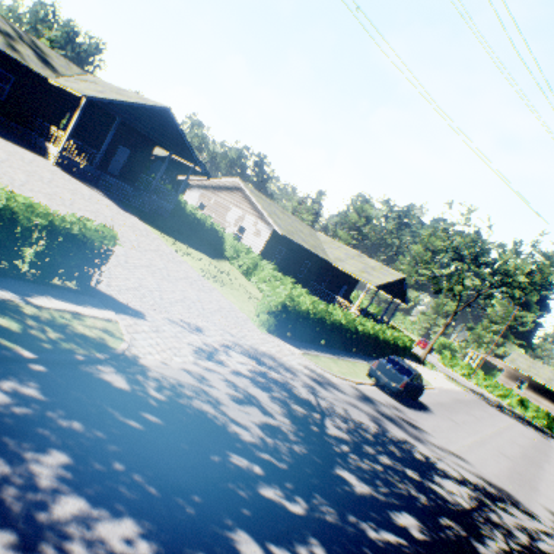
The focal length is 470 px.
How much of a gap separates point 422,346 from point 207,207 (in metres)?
46.0

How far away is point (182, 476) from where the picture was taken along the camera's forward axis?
7.25 meters

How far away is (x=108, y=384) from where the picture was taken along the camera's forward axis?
8.50 meters

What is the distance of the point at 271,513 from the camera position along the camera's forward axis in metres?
7.78

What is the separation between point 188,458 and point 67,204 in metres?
15.4

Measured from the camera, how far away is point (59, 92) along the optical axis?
28061mm

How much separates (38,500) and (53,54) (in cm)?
3391

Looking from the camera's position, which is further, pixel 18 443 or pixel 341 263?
pixel 341 263

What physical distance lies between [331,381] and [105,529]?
14802 mm

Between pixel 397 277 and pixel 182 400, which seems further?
pixel 397 277

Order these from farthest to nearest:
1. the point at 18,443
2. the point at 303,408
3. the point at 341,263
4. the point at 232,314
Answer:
the point at 341,263 > the point at 232,314 > the point at 303,408 > the point at 18,443

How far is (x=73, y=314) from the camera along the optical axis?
33.8 ft

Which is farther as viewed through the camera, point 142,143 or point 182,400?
point 142,143

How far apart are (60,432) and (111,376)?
243cm

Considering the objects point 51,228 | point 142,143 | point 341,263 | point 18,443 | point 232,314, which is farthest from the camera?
point 341,263

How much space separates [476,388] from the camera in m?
60.1

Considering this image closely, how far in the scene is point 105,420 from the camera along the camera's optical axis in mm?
7362

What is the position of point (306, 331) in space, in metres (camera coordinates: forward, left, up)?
(23.79, -1.31, -2.68)

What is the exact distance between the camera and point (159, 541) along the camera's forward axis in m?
5.70

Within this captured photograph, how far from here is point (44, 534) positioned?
4.74 meters

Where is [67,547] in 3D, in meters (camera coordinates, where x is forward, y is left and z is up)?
(4.78, 2.23, -2.86)

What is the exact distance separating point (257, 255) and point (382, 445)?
2091 centimetres

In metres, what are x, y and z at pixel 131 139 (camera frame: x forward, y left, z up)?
(33.90, 11.14, 10.53)
